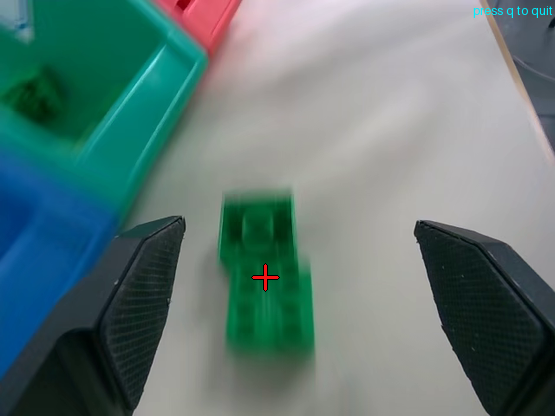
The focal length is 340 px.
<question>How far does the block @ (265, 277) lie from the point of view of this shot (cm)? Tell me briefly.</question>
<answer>About 14.3 cm.</answer>
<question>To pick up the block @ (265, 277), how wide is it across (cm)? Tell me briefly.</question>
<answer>Maybe 3.4 cm.</answer>
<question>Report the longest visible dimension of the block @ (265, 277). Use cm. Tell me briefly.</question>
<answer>Roughly 7.2 cm at its longest.</answer>
